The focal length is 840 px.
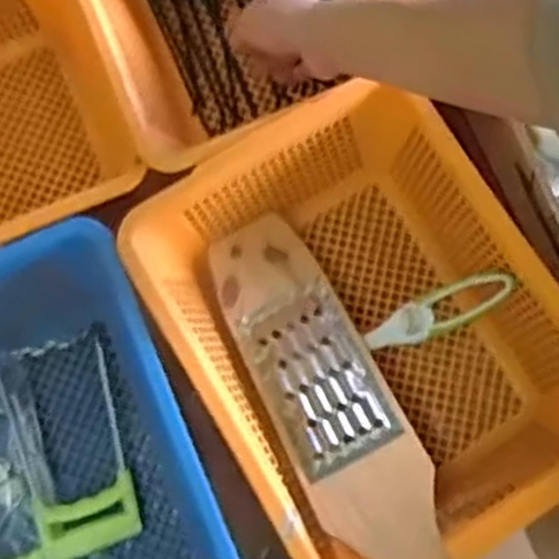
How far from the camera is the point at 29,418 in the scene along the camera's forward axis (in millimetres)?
805

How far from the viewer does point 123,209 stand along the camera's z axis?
735 mm

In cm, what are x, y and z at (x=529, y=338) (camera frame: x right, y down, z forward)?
(21.8, 5.1, 72.5)

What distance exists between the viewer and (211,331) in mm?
742

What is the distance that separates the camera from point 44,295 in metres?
0.785

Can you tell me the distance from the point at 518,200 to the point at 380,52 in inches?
9.16

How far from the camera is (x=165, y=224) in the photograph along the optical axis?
71.8 centimetres

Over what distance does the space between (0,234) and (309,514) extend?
1.129ft

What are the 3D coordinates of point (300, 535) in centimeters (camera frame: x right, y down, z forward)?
(1.7, 19.0, 64.7)

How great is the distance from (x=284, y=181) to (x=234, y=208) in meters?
0.051

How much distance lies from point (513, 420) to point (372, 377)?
0.155m

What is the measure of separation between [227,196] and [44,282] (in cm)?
18.7

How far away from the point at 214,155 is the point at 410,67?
0.676 feet

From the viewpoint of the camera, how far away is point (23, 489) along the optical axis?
79.4 cm

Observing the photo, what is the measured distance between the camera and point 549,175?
0.686m

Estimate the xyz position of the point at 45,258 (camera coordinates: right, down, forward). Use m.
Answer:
(-0.204, -0.020, 0.753)

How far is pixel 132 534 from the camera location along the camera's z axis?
77.2 cm

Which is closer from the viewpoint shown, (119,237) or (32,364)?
(119,237)

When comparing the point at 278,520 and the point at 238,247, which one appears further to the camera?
the point at 238,247

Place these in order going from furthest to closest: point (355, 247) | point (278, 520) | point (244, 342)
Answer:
point (355, 247) > point (244, 342) > point (278, 520)

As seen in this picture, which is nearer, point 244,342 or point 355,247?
point 244,342

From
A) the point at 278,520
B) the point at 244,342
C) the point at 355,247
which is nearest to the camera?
the point at 278,520

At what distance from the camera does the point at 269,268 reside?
75.2 cm
